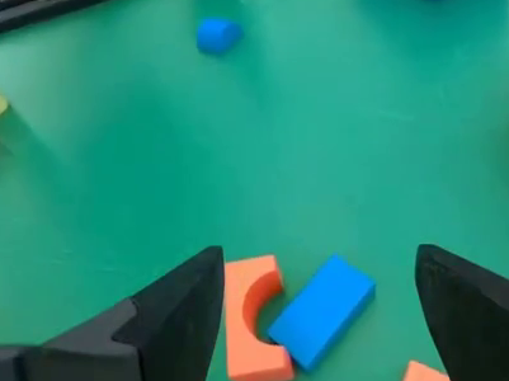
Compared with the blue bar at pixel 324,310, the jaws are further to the left in the image.
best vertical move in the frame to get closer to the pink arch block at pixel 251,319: down
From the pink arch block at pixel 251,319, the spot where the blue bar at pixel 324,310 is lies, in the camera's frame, 3.9 cm right, 0.6 cm up and 0.5 cm back.
